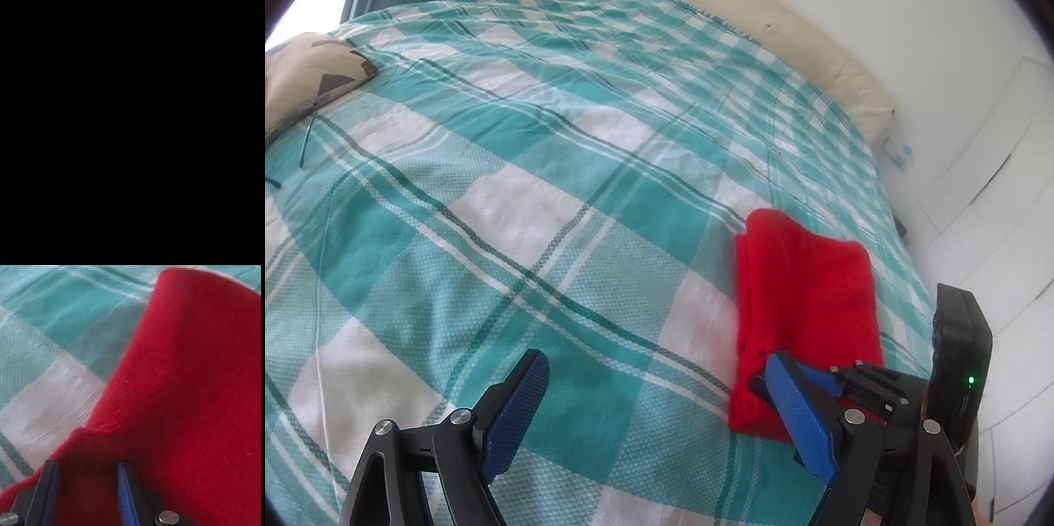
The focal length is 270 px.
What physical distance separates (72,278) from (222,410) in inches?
6.93

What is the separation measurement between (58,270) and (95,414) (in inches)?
6.98

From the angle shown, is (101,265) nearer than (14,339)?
No

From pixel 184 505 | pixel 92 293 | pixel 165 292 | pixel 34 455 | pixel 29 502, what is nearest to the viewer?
pixel 29 502

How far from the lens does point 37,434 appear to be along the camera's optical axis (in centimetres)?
14.7

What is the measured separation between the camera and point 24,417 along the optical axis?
0.15 m

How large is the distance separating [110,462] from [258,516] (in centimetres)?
7.8

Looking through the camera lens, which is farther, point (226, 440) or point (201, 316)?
point (201, 316)

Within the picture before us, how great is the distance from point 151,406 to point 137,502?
0.05 m

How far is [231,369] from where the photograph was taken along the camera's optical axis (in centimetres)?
14.9

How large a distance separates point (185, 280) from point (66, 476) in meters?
0.14

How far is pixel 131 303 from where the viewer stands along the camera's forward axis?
19.7cm

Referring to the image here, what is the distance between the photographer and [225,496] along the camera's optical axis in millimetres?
113

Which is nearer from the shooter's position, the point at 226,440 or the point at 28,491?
the point at 28,491

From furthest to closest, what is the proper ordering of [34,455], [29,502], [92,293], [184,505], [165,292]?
[92,293], [165,292], [34,455], [184,505], [29,502]

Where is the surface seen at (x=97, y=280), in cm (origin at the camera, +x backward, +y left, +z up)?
(-21.8, 2.6, 10.2)

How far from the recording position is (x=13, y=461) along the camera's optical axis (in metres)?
0.14

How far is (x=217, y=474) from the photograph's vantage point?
119 millimetres

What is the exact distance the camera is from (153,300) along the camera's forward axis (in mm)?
167

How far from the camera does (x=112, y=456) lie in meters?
0.12

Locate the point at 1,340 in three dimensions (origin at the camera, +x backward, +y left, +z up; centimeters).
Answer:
(-18.6, 9.9, 4.3)

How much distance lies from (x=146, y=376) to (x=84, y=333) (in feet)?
0.24

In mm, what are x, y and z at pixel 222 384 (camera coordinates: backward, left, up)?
(-144, -52, 6)
